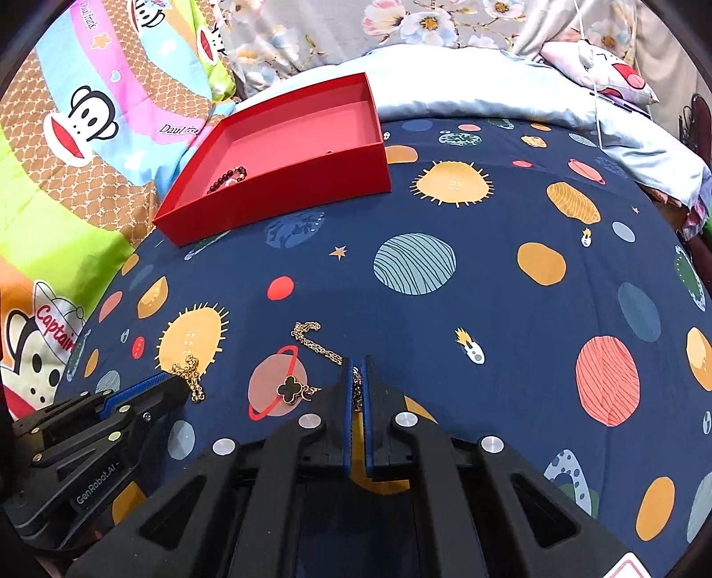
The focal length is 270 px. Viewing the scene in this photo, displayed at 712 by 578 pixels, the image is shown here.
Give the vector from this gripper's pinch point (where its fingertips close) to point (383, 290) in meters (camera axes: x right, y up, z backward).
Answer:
(0.014, 0.042, -0.028)

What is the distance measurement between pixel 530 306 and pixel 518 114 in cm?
35.7

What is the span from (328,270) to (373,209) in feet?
0.22

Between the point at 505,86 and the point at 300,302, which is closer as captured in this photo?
the point at 300,302

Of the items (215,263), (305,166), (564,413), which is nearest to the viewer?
(564,413)

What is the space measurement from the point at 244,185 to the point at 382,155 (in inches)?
4.49

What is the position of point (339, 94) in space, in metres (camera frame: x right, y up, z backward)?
(-0.026, 0.304, -0.326)

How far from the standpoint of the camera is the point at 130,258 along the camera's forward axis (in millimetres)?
293

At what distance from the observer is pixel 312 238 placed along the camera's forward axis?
199mm

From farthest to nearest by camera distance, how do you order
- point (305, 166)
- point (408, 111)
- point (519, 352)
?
point (408, 111)
point (305, 166)
point (519, 352)

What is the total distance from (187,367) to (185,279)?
9.5cm

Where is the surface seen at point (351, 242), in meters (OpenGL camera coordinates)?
(-0.004, 0.040, -0.188)

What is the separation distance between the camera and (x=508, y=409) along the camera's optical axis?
10.1 cm

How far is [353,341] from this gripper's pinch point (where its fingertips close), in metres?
0.02

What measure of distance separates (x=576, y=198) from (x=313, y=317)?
238 mm

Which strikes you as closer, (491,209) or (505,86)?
(491,209)

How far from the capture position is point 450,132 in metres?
0.29

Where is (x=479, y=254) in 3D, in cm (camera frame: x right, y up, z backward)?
(7.5, 2.8, -15.7)

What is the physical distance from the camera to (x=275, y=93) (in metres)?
0.69

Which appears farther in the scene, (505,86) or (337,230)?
(505,86)

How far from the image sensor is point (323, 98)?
33.0 centimetres

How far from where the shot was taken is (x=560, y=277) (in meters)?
0.13

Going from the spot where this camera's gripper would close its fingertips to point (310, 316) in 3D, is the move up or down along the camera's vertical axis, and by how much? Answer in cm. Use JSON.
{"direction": "up", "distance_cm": 2.7}

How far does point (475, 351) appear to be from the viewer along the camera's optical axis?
0.399ft

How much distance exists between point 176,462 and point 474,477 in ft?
0.51

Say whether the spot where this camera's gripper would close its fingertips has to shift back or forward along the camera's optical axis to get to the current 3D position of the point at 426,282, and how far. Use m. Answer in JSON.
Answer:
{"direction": "forward", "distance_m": 0.024}

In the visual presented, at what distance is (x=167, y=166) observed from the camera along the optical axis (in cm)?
37.6
